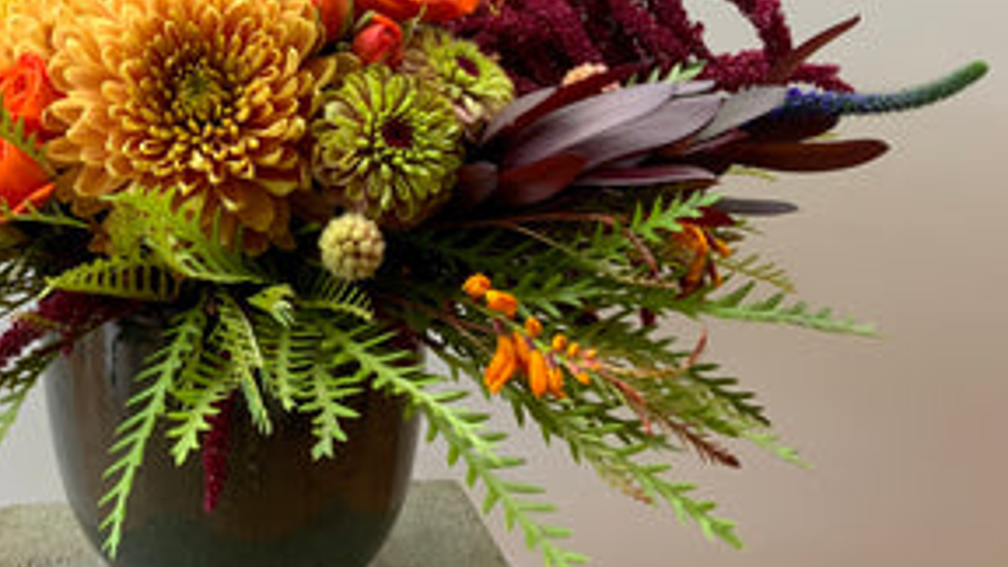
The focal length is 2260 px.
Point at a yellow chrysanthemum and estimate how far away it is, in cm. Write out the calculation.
Location: (187, 92)
Edges: (61, 22), (302, 155)
Size in pixels = sqrt((302 - 61)**2 + (155 - 22)**2) = 275 px
Physical size ~ 10.7 cm
Distance = focal length * physical size / size in pixels = 2260 * 10.7 / 275 = 87.9 cm
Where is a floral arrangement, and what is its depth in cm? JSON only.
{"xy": [250, 183], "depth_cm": 88.7}
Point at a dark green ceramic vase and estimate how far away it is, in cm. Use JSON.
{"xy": [253, 519], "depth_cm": 95.1}
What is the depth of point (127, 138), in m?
0.869
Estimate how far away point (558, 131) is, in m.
0.879
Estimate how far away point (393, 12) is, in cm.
92.9
